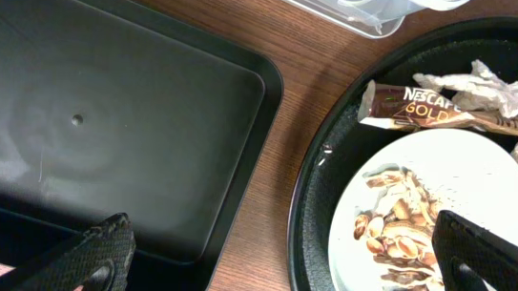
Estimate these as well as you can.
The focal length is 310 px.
The black tray at [510, 43]: nearer than 100 mm to the end effector's fingertips? (yes/no)

no

